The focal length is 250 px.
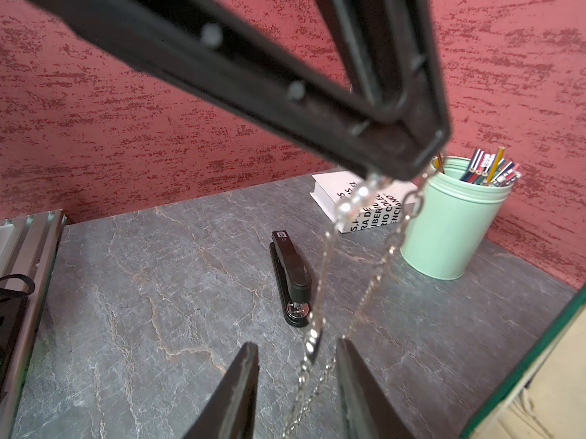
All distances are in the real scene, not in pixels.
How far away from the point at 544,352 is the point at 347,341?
0.547 feet

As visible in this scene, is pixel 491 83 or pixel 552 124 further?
pixel 491 83

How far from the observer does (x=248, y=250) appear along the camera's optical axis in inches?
16.75

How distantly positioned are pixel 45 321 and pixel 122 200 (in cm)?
28.4

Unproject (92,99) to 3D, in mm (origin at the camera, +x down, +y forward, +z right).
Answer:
(-196, 428, -351)

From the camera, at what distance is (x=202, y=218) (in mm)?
488

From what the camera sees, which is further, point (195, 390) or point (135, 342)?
point (135, 342)

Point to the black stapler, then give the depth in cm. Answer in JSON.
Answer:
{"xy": [293, 273], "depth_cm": 31.0}

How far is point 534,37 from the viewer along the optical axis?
0.389 m

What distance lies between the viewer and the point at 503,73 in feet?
1.421

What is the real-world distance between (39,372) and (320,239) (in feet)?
1.287

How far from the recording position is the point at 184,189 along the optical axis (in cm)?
59.2

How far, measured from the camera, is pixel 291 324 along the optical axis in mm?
318

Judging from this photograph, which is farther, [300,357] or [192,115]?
[192,115]

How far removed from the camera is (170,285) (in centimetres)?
35.7

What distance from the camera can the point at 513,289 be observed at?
1.283 ft

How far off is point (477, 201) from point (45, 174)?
2.315ft

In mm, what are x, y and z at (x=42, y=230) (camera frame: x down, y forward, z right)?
(18, 437, -443)
